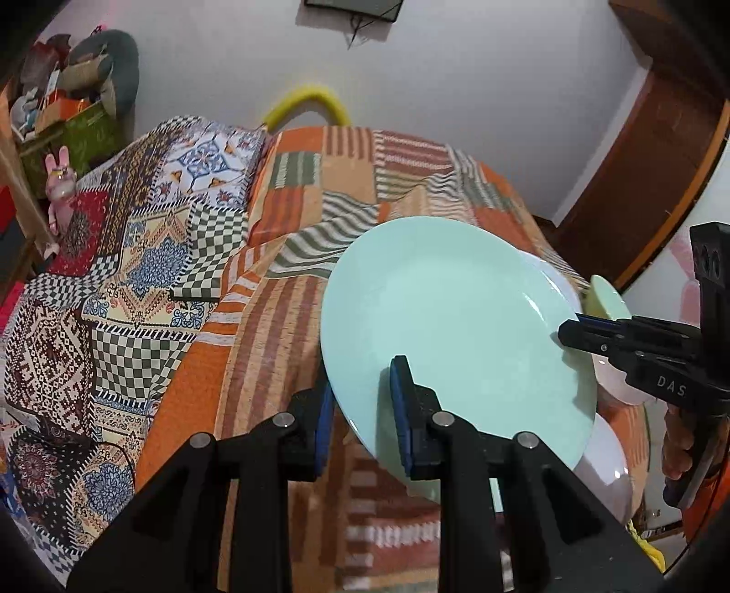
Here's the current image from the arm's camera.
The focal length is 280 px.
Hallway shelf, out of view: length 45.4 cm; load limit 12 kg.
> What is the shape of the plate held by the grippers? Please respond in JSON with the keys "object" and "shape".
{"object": "plate", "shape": "round"}
> Work out how far the mint green plate located at (438, 319) is from the camera's viewpoint. Answer in a sentence.
Relative to the camera, the mint green plate located at (438, 319) sits at a depth of 150 millimeters.
> camera distance: the spot at (497, 393) less than the spot at (146, 412)? (yes/no)
Yes.
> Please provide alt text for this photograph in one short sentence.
Black grippers hold a pale green plate above patterned patchwork fabric.
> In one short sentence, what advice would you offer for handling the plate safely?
Grip the plate firmly but gently by its rim, and keep it steady so that it does not slip or strike the other dishes.
> Camera-to-patchwork bedspread located at (283, 319) range? Answer in a sentence.
The camera depth at the patchwork bedspread located at (283, 319) is 269 millimeters.
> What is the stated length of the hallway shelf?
45.4 cm
